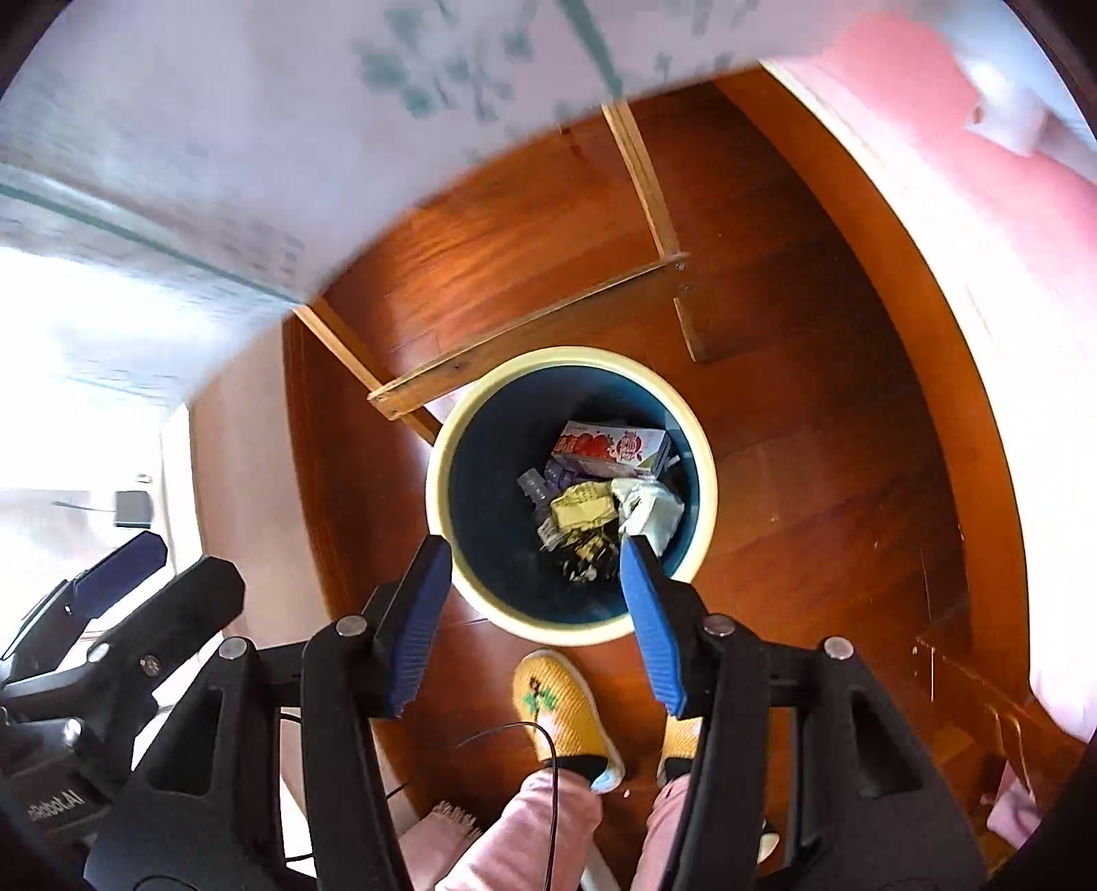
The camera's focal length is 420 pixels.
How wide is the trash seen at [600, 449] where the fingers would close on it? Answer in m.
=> 0.058 metres
